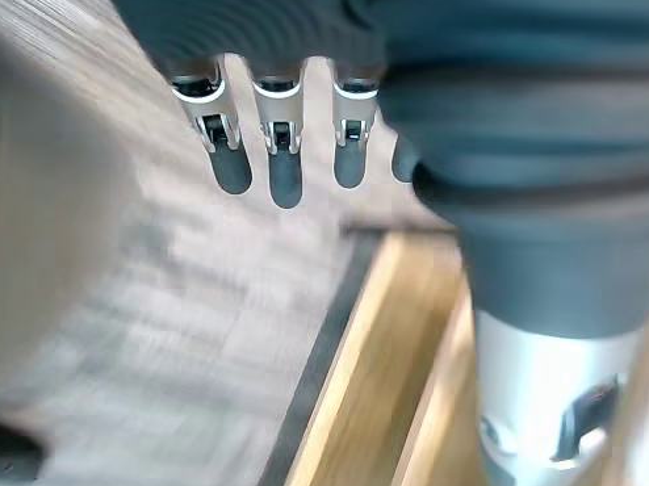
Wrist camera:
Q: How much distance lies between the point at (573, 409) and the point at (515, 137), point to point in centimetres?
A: 4.8
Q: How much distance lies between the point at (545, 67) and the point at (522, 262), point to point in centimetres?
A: 2.8
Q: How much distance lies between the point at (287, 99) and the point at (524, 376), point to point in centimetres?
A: 9.8
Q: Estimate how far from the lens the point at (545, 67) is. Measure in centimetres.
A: 5.0
